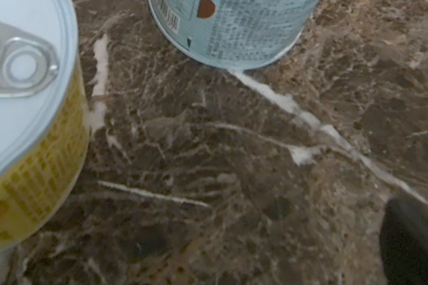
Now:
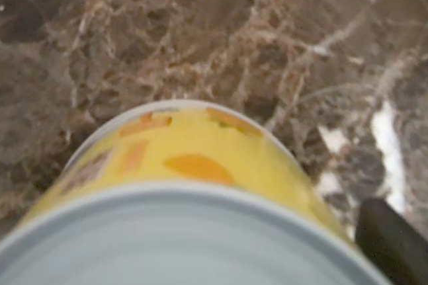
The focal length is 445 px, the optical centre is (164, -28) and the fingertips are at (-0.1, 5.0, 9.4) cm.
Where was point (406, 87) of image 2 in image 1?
[118, 28]
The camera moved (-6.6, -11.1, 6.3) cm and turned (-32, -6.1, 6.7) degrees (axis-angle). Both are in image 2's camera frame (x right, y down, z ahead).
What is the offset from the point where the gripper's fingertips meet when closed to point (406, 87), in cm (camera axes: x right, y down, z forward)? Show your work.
Match in image 1: (118, 28)
Lens distortion: small
Corrected for the turn = (118, 28) rotated by (32, 6.1, -6.7) degrees = (156, -230)
Parallax in y = -230 - 87 = -317 px
Pixels from centre = -230 - (-28) = -202 px
Depth = (focal length * move down - pixels from centre * move ahead) / parallax = (445 * (-11.1) - (-202) * 6.3) / (-317) = (-4939.5 - (-1272.6)) / (-317) = -3666.9 / (-317) = 11.6 cm
Right of the camera ~ 6.3 cm
Down from the camera ~ 2.8 cm
Offset = (right, down, depth) - fingertips = (6.3, 2.8, 11.6) - (-0.1, 5.0, 9.4) = (6.4, -2.2, 2.2) cm
Would the fingertips close on that exact spot? no
